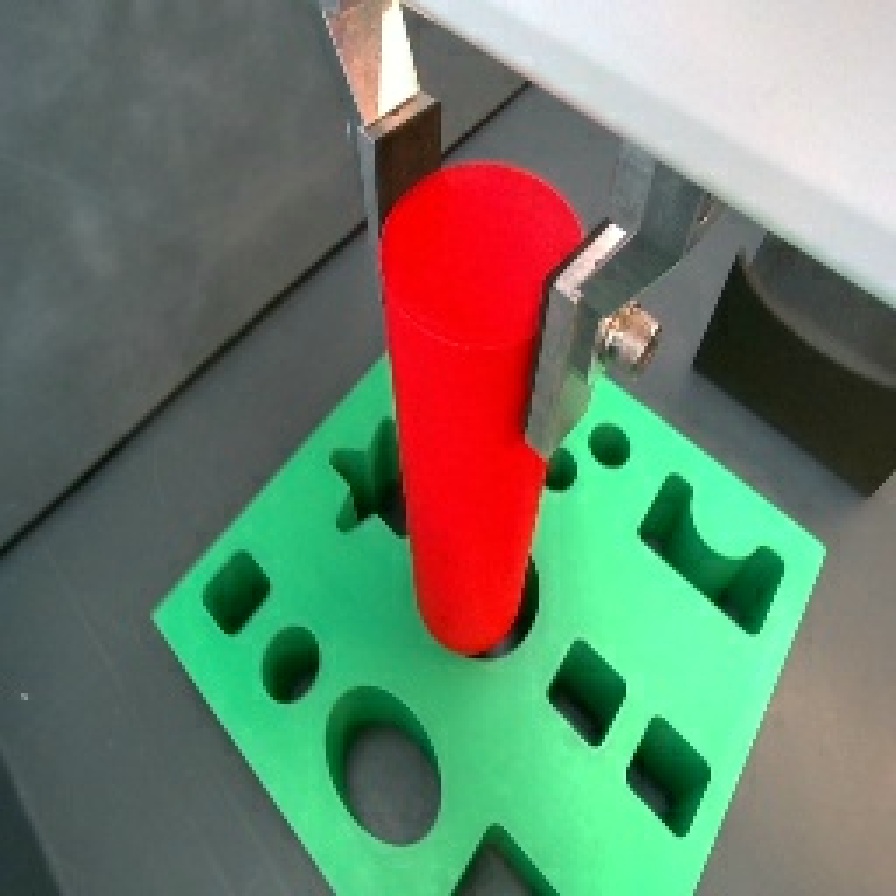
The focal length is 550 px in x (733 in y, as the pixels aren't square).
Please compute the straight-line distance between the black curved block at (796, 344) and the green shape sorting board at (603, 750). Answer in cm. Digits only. 22
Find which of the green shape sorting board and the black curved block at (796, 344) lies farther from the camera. black curved block
